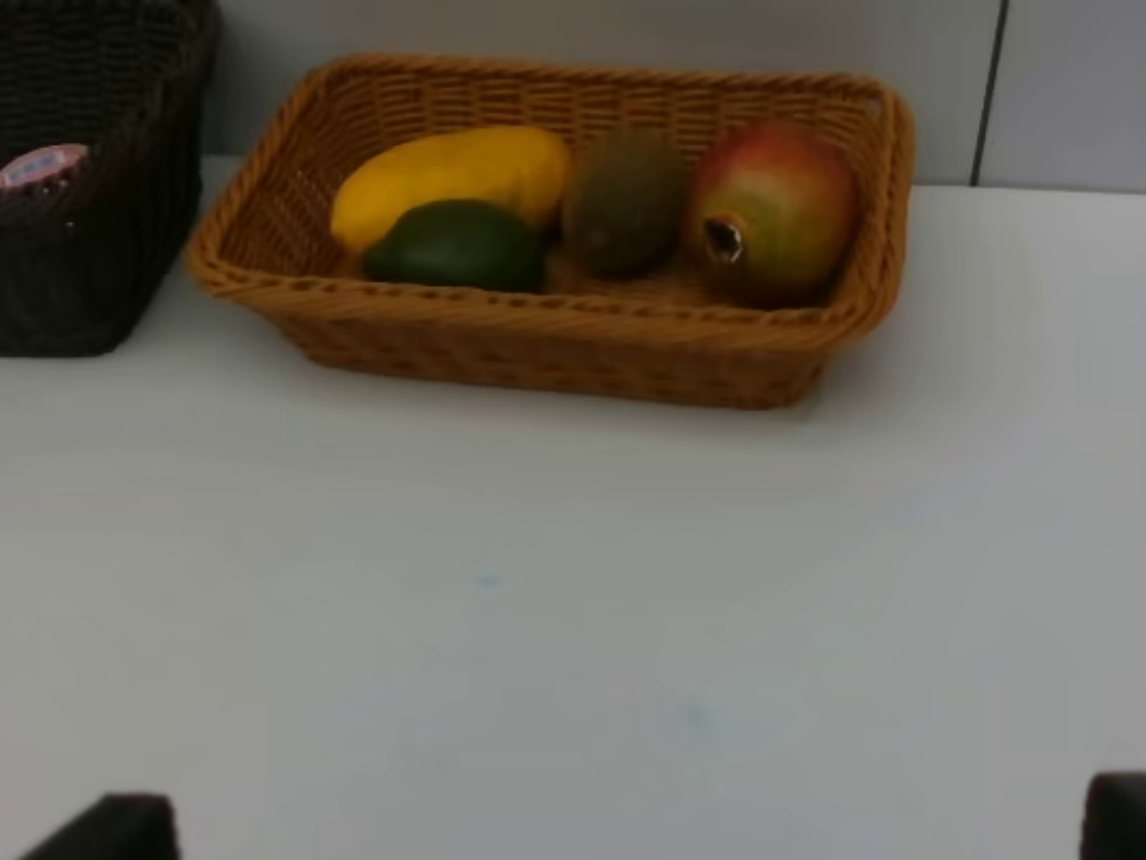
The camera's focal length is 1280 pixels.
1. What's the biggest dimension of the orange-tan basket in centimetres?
29.7 cm
